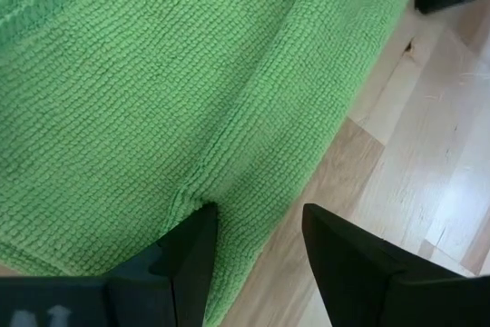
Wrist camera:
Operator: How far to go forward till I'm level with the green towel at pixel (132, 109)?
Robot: 0.9 cm
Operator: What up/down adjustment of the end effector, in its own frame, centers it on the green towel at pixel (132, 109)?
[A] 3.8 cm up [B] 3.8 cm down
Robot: A
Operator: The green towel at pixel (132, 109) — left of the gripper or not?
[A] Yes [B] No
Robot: A
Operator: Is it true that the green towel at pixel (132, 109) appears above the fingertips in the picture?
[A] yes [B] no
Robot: A
